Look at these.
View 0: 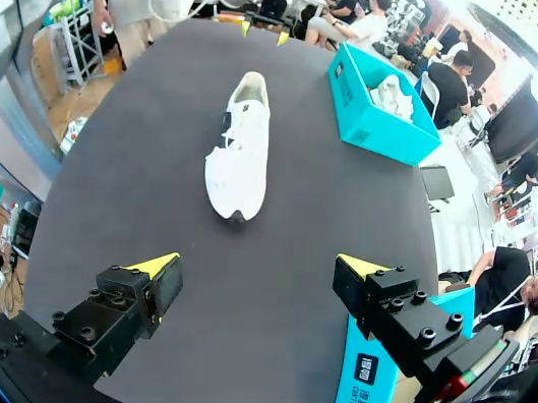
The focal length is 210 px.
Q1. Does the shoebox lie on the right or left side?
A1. right

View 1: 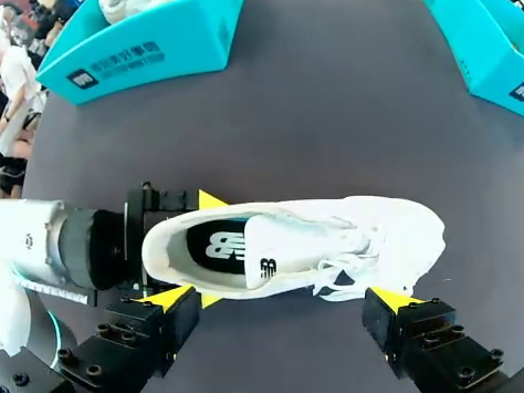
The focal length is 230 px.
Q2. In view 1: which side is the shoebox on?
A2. left

